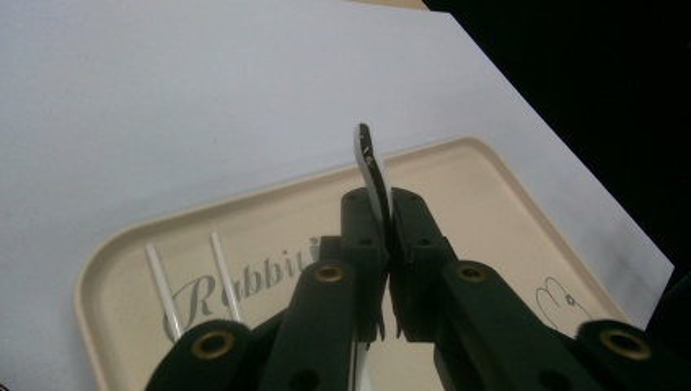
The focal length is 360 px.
> Distance from the surface at <220, 245> to the surface at <546, 176>? (Unit: cm) Number only.
39.6
> Which sits in front relative to the camera, the surface at <546, 176> or the surface at <276, 228>?
surface at <276, 228>
> What's the camera's distance to the surface at <590, 246>? (Unit: cm) Number only.
39.1
